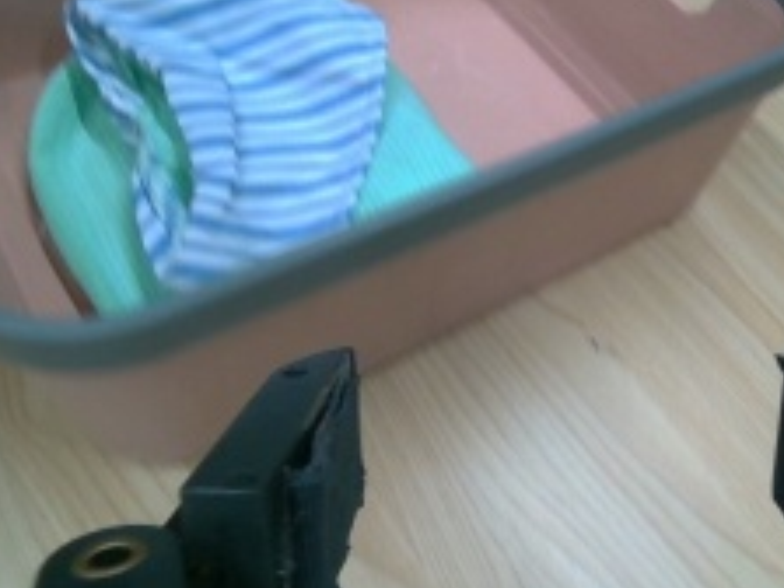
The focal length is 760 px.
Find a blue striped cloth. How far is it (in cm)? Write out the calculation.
Position in the image: (236, 71)
Opposite edges: (129, 143), (387, 53)
Apparent size = √((387 - 129)² + (143 - 53)²) = 273 px
Physical size ≈ 9.5 cm
Depth = focal length × physical size / apparent size = 760 × 9.5 / 273 = 26.4 cm
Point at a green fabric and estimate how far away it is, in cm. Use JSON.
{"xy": [78, 148], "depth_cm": 27.1}
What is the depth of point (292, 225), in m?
0.247
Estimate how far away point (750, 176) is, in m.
0.333
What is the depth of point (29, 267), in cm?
25.2
